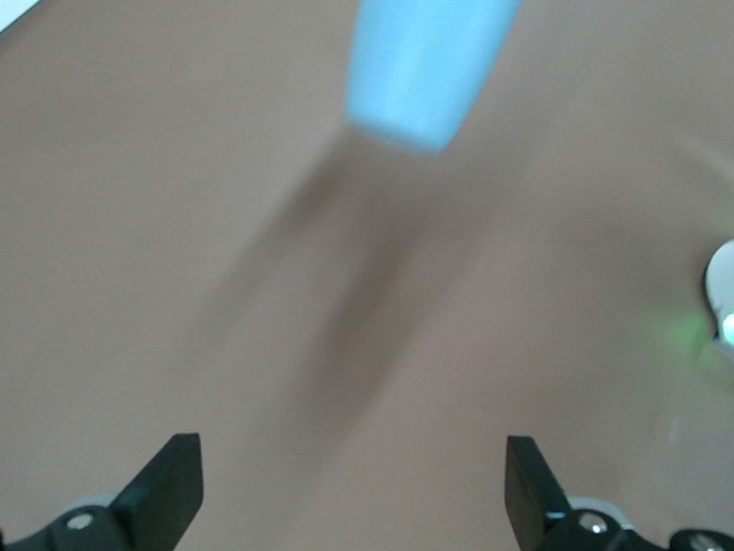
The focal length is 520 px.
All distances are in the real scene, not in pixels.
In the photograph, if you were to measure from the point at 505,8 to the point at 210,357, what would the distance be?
0.471 metres

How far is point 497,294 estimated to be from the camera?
66.4 cm

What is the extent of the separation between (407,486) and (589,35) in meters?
0.701

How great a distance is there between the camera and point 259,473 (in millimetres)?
581

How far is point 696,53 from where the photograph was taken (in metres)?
0.793

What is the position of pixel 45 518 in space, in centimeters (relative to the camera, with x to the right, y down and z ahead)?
(-33.2, 25.1, 54.4)

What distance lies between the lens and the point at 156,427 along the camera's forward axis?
1.889 ft

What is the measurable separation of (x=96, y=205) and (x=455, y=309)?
45.2cm

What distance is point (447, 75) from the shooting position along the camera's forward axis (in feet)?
1.014

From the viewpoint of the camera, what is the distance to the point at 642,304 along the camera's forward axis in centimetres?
69.0

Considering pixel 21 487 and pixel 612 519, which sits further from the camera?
pixel 21 487

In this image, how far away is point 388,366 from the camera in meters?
0.626

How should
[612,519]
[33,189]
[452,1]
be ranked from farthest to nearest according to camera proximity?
[33,189]
[452,1]
[612,519]

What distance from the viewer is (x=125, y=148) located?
25.06 inches

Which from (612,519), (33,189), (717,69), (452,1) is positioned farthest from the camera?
(717,69)

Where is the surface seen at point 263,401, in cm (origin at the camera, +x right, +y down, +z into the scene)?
(-11.8, 14.5, 59.8)

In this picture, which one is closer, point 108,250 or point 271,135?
point 108,250

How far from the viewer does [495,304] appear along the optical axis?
2.168 ft

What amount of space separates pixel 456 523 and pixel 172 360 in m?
0.379

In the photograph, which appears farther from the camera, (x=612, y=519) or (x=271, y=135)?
(x=271, y=135)

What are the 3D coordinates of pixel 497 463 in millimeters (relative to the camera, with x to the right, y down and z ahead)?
(159, 228, 619)

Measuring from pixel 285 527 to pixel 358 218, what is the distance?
1.214 feet

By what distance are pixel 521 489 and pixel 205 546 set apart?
531mm
